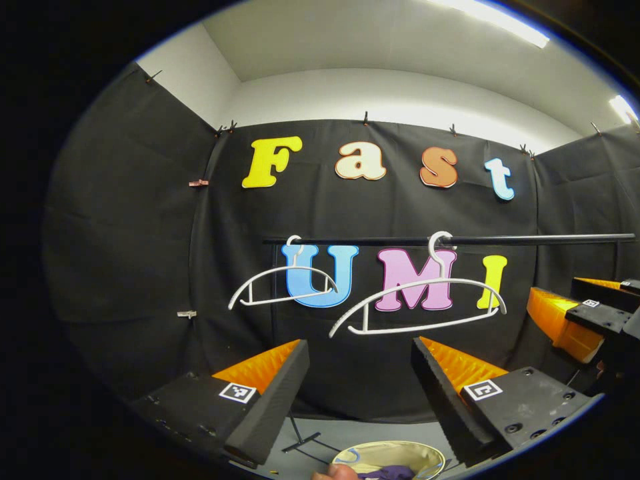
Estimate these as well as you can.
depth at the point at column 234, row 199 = 101.1 centimetres
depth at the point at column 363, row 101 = 103.2 centimetres
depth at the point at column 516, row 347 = 57.8 centimetres
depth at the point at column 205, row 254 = 99.0 centimetres
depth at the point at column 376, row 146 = 92.6 centimetres
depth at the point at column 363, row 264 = 83.5 centimetres
